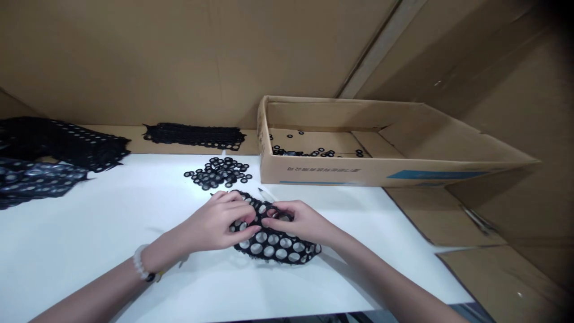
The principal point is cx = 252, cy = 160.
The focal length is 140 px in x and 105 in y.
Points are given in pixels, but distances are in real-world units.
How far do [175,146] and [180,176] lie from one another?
0.15 meters

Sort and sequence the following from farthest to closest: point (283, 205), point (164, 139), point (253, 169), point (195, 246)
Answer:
point (164, 139) > point (253, 169) > point (283, 205) > point (195, 246)

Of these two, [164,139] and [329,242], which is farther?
[164,139]

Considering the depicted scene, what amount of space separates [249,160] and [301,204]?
231 millimetres

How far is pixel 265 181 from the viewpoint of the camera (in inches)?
13.57

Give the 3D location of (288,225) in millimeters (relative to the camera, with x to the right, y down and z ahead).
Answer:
(53, 128, 207)

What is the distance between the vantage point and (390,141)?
48.8cm

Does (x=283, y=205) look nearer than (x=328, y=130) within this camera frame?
Yes

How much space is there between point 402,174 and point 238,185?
0.36 metres

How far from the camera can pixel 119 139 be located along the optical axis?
410 millimetres

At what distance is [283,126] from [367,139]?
0.36 meters

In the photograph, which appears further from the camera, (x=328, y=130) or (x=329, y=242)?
(x=328, y=130)

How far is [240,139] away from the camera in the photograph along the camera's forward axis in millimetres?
485

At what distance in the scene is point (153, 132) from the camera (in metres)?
0.46

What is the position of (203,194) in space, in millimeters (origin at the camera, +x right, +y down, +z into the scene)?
(-116, 106, 333)

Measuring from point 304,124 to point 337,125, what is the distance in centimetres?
11.7

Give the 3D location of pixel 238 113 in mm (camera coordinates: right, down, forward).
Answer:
(-50, -219, 493)

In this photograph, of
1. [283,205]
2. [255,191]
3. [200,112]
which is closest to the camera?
[283,205]

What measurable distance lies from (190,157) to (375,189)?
0.52 m

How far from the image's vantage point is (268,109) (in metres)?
0.44

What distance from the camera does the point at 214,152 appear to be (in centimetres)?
43.5

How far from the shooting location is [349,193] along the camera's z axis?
1.165 feet

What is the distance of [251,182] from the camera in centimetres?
36.5
